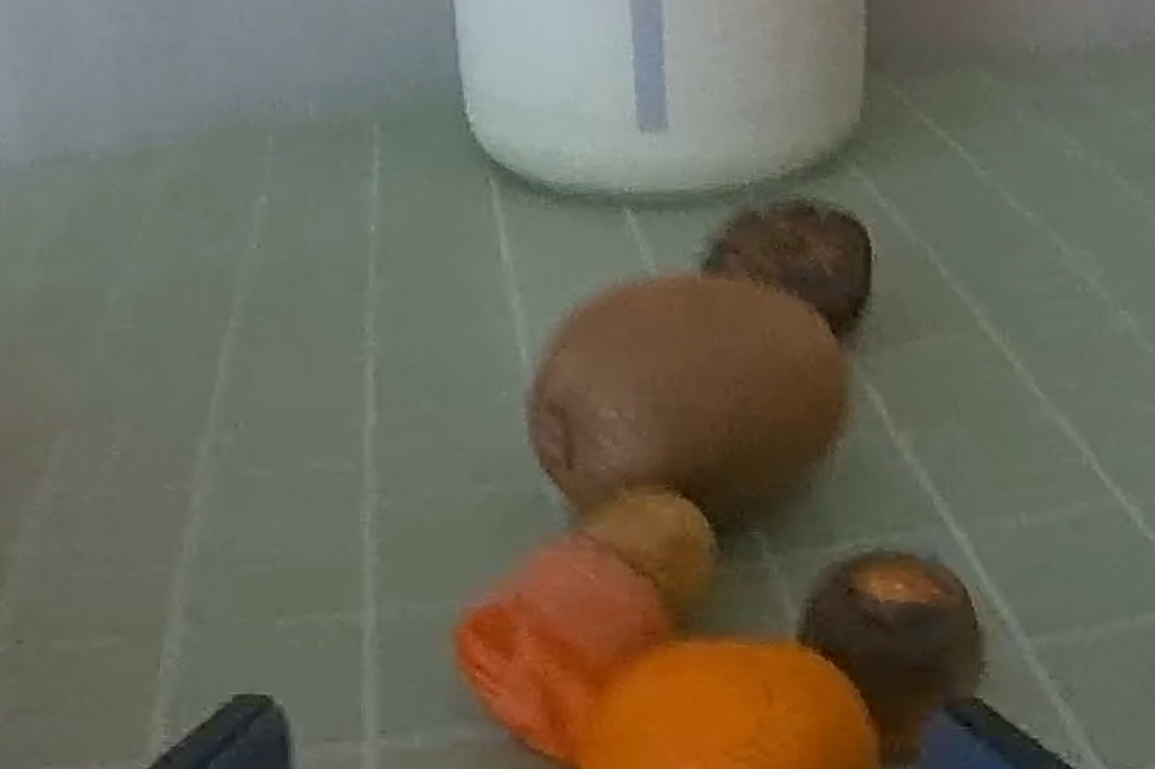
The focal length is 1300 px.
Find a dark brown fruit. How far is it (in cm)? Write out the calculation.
Pixel: (806, 251)
Edges: (729, 220), (869, 286)
Apparent size = √((869 − 729)² + (286 − 220)²) = 155 px
Physical size ≈ 3.7 cm
Depth = focal length × physical size ÷ apparent size = 1300 × 3.7 ÷ 155 = 31.0 cm
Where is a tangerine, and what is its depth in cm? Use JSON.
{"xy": [730, 764], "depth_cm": 15.6}
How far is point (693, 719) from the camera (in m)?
0.16
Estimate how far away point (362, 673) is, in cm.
21.7
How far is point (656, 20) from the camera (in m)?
0.35
